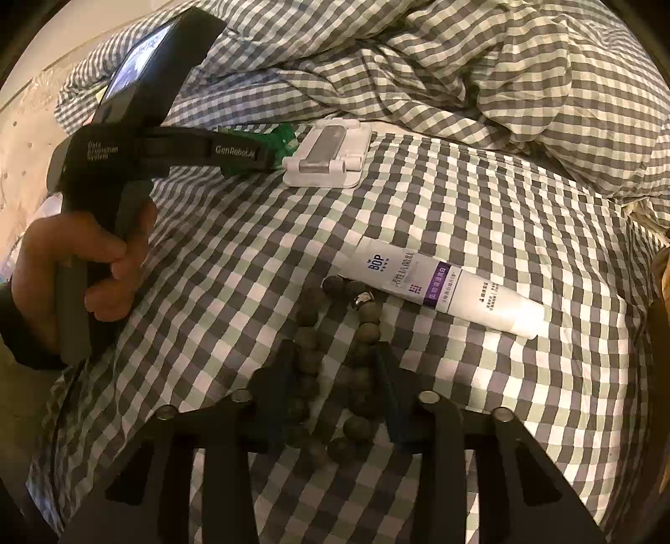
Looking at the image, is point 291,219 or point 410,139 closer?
point 291,219

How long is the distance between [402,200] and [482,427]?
0.494ft

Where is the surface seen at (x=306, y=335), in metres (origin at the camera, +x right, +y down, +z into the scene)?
(-0.014, 0.027, 0.123)

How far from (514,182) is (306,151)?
0.187 m

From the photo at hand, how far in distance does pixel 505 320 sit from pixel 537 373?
3.7 cm

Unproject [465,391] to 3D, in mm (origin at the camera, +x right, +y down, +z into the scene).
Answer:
(61, 51, 101)

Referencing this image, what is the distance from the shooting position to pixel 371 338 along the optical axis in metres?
0.116

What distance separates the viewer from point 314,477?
8.8 centimetres

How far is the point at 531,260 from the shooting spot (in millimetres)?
134

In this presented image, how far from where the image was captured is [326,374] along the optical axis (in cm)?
11.5

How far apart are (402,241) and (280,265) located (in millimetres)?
75

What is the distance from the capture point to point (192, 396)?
0.110 meters

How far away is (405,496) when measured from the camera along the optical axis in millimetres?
79

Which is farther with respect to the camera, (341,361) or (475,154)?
(475,154)

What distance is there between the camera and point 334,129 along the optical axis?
21.7 cm

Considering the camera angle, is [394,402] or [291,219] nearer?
[394,402]

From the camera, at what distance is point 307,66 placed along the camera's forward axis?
0.219 meters

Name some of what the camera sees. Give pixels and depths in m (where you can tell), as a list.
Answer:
- packet (287,136): 0.230 m
- purple band (440,280)
- dark bead bracelet (307,339)
